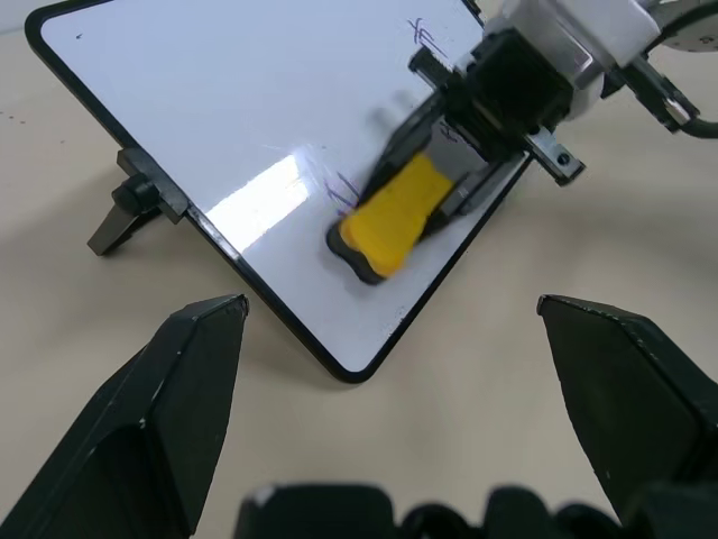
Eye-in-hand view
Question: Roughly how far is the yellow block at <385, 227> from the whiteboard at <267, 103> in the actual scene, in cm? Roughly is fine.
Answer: I'd say 8 cm.

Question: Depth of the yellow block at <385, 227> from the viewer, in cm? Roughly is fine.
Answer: I'd estimate 20 cm.

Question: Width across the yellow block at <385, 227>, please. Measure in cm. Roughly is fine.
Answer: Just about 3 cm.

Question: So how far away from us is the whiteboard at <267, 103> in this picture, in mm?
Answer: Depth: 205 mm.

